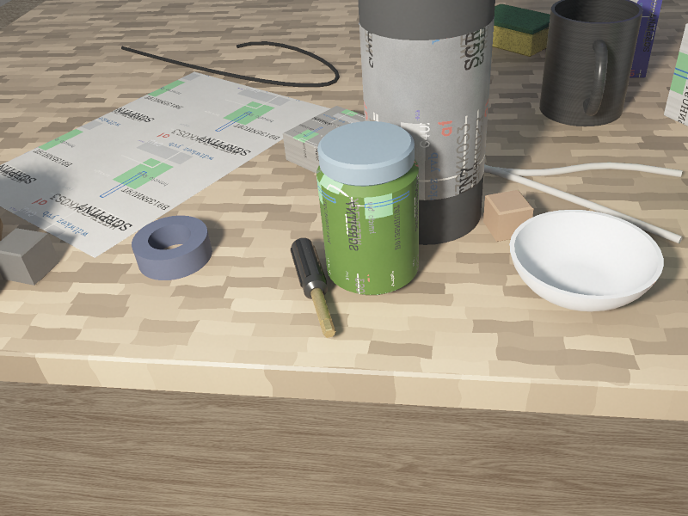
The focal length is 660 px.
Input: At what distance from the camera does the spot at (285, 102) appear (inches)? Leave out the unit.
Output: 27.9
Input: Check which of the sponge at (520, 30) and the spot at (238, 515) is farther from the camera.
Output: spot at (238, 515)
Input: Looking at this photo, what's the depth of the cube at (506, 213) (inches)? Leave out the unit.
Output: 18.7
